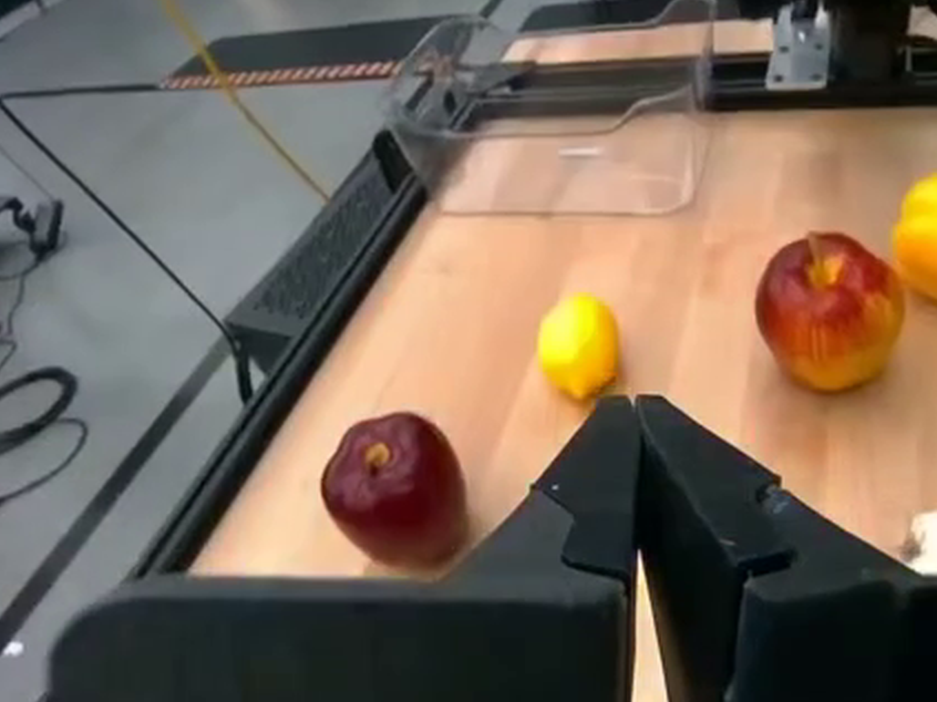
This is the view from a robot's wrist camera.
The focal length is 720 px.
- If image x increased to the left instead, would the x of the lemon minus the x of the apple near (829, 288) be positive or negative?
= positive
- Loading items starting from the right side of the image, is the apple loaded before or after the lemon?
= before
